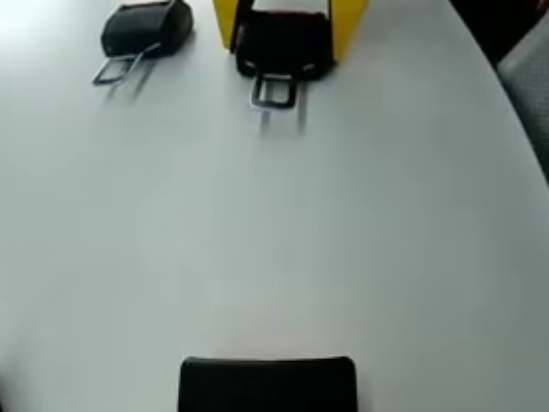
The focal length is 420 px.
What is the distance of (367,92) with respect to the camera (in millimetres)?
227

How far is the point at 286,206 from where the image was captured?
0.589 ft

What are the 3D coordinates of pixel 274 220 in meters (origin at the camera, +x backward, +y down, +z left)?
(-0.175, 0.006, 0.000)

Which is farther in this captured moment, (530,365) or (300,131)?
(300,131)

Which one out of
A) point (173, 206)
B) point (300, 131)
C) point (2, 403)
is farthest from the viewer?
point (300, 131)

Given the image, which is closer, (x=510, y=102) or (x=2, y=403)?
(x=2, y=403)

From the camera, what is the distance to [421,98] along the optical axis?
0.225m

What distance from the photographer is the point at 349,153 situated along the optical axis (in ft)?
0.649

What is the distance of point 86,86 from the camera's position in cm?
24.4

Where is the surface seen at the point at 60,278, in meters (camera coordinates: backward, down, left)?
(-0.162, 0.027, 0.092)

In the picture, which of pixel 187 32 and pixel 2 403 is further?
pixel 187 32

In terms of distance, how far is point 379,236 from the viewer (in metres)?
0.170

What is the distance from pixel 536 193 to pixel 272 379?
170 mm

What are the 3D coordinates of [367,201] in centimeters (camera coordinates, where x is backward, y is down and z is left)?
(-18.1, -0.3, -4.0)

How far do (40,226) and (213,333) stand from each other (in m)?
0.103

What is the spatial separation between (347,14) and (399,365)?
17.9cm

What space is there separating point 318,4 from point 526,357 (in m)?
0.269

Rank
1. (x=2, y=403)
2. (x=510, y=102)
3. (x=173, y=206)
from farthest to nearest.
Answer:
(x=510, y=102) > (x=173, y=206) > (x=2, y=403)

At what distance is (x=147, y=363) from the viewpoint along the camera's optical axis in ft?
0.459

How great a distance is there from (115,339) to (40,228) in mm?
74

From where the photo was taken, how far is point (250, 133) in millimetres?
207

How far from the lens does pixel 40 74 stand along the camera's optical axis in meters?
0.262

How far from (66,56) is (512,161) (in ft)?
0.974
